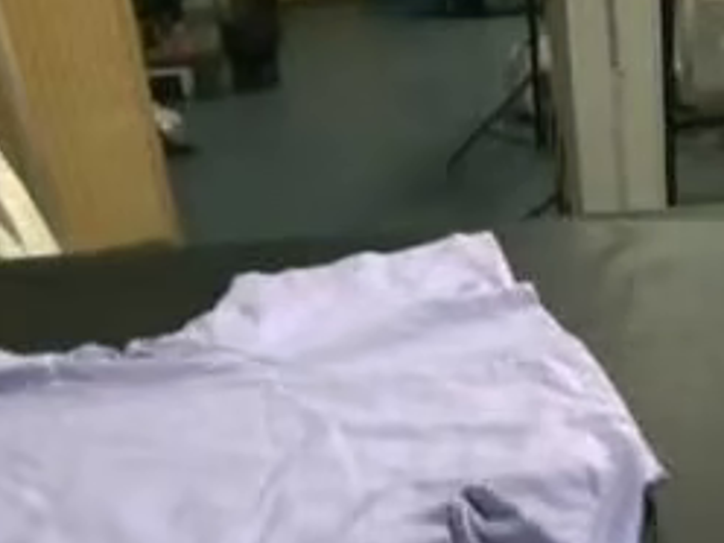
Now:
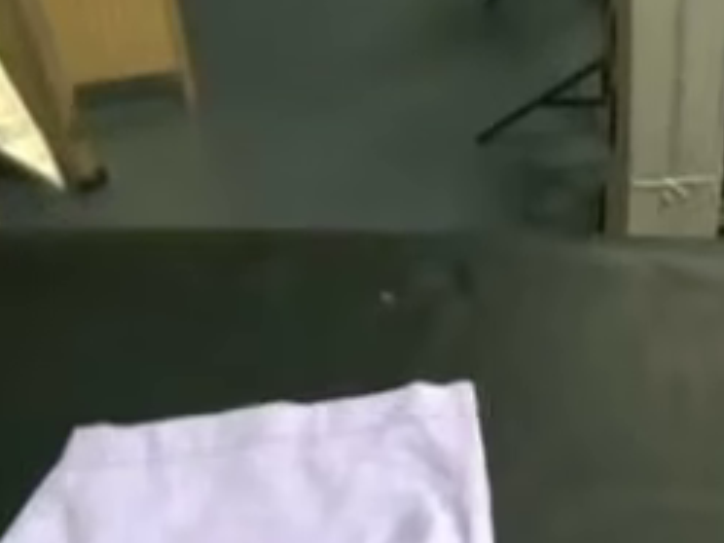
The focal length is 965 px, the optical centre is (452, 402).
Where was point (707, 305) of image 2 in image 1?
[642, 244]
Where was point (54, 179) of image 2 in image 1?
hidden
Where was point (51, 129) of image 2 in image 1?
hidden
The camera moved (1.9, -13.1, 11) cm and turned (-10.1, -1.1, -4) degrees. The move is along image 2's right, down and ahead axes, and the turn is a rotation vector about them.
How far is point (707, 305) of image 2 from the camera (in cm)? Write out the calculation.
Same point in image 1: (642, 244)
Lens distortion: small
Corrected for the turn = (642, 244) rotated by (10.1, 1.1, 4) degrees = (688, 77)
Parallax in y = 77 - 305 = -228 px
Pixels from centre = 77 - 402 = -325 px
Depth = (focal length * move down - pixels from centre * move ahead) / parallax = (965 * (-13.1) - (-325) * 11) / (-228) = (-12641.5 - (-3575)) / (-228) = -9066.5 / (-228) = 39.8 cm
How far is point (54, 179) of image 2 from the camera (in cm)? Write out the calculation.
Same point in image 1: hidden, so can't triangulate
Depth by eye ~ 118.9 cm
